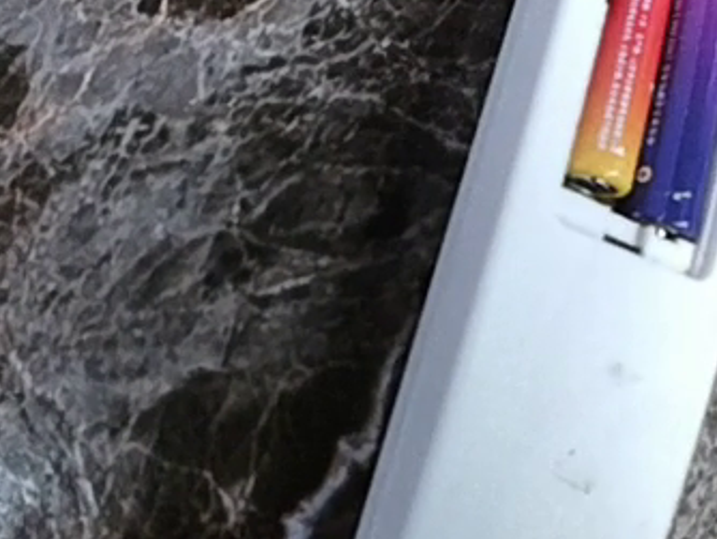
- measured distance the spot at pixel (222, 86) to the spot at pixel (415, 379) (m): 0.05
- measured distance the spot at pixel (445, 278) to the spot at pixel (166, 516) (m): 0.05
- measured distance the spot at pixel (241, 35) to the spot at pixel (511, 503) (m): 0.07
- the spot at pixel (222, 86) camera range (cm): 9
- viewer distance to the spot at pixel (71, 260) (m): 0.09
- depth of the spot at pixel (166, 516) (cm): 9
